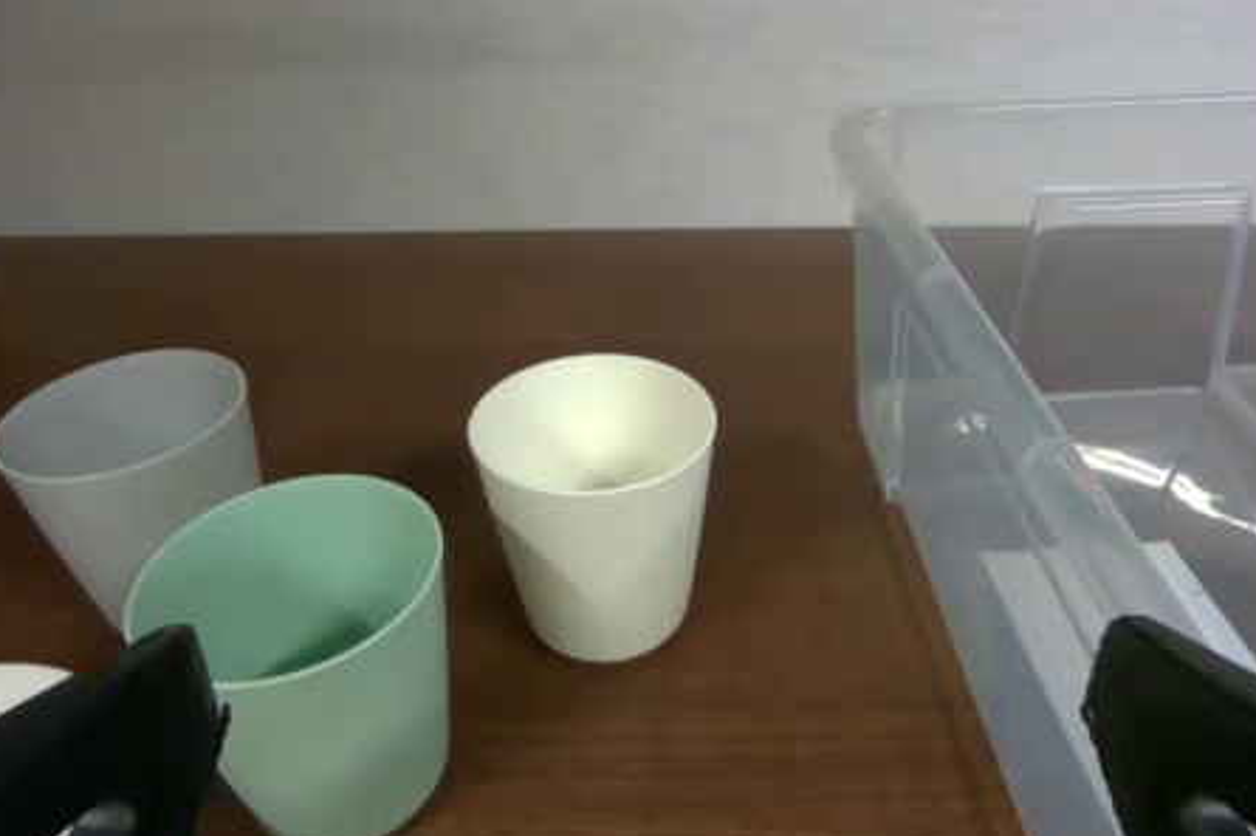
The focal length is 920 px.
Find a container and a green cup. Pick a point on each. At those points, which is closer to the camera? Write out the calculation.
Container: pixel (1209, 297), depth ≈ 41.5 cm
Green cup: pixel (300, 574), depth ≈ 27.7 cm
Compare the depths: 27.7 < 41.5
Closer: green cup
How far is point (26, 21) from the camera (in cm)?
59.6
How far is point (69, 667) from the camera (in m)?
0.321
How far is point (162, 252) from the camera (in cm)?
64.1
